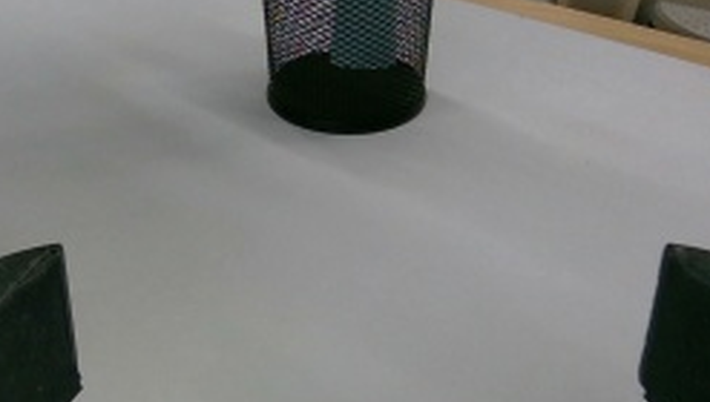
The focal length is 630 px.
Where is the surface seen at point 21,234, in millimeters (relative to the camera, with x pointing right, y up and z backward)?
(-130, -13, -233)

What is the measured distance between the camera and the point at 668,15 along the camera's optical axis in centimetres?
189.6

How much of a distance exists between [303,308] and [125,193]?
101mm

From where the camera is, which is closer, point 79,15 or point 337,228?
point 337,228

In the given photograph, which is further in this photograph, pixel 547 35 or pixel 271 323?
pixel 547 35

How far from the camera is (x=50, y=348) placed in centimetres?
7.8

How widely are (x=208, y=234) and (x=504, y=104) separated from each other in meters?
0.174

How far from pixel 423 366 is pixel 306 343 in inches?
1.47

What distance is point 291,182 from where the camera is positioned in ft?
0.883

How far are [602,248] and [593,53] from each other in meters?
0.186

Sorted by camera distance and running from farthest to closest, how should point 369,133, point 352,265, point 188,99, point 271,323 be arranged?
point 188,99 > point 369,133 > point 352,265 > point 271,323

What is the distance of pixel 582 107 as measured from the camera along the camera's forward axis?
1.089ft

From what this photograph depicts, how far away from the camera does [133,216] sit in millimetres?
245

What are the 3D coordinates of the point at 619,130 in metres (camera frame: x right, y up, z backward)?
(0.127, 0.034, -0.315)

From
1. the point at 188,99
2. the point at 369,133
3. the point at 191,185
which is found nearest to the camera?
the point at 191,185

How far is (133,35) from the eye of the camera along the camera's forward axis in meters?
0.394

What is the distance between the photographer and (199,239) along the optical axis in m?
0.236

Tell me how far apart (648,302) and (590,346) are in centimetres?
3.2

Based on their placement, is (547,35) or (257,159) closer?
(257,159)

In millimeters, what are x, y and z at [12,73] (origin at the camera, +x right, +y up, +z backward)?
(-197, 74, -346)

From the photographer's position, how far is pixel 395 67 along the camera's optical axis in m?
0.294

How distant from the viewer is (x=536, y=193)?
269 mm

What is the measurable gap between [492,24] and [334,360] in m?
0.297
